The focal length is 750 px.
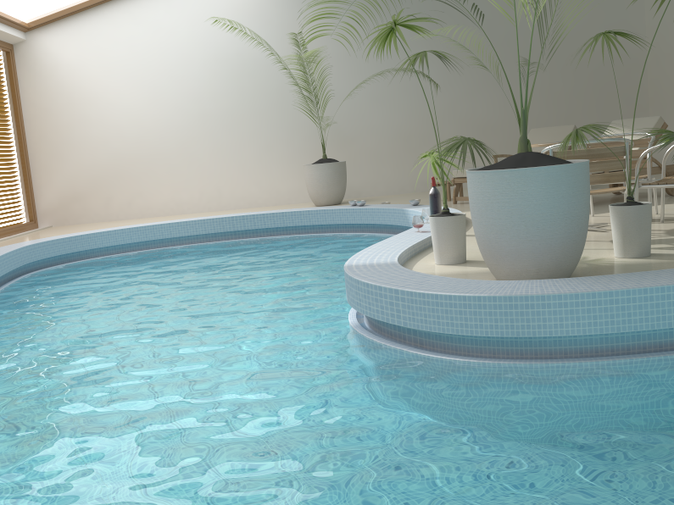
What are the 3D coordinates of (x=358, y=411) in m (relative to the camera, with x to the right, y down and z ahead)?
(0.09, 0.66, 3.14)

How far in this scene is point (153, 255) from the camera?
30.5 ft

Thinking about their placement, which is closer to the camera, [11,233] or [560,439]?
[560,439]

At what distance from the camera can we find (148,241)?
9976mm

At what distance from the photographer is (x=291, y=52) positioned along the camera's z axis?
1214 cm

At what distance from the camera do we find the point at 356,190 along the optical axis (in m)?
12.5

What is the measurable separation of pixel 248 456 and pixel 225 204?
9.91 m

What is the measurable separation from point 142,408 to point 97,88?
9.83m

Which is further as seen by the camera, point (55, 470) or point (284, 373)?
point (284, 373)

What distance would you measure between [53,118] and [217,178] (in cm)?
284

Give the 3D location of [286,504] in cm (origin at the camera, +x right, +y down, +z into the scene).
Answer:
(-16, 79, 237)

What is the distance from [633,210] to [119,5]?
982 cm

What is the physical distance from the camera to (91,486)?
2.62 metres

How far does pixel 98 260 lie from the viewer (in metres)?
9.28

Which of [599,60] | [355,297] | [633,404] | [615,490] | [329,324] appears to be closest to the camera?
[615,490]

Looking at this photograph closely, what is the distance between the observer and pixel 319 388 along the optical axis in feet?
11.5

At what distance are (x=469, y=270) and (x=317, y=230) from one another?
5.41 meters

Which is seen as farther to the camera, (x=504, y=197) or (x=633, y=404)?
(x=504, y=197)

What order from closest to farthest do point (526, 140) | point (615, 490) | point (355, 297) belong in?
1. point (615, 490)
2. point (526, 140)
3. point (355, 297)

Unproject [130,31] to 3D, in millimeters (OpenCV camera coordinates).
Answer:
(-3334, -3573, 12029)

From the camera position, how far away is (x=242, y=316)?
5224 millimetres

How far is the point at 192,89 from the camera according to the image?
479 inches

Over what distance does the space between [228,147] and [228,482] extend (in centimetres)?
1018
